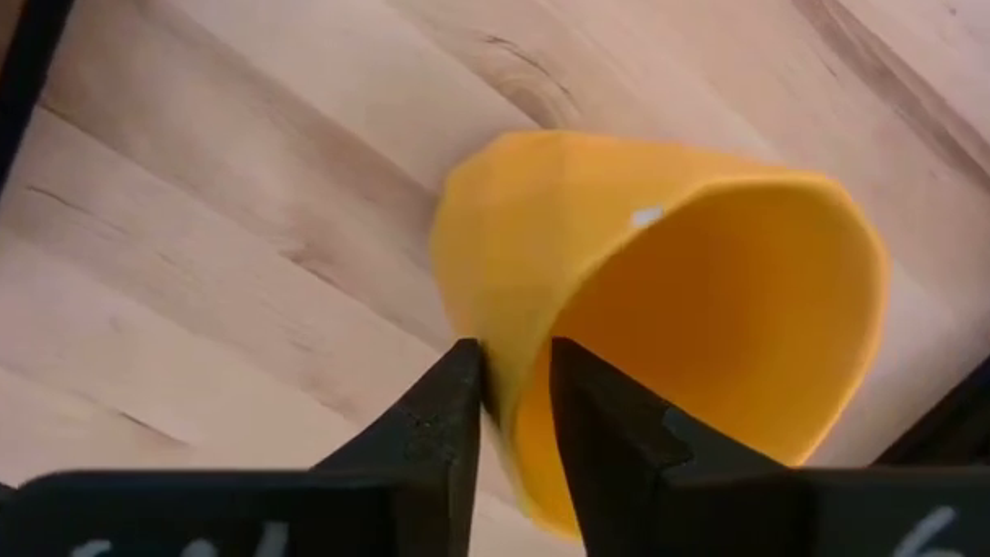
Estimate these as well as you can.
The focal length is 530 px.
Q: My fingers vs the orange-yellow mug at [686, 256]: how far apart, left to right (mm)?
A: 47 millimeters right
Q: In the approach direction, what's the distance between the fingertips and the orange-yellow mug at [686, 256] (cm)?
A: 4.1 centimeters
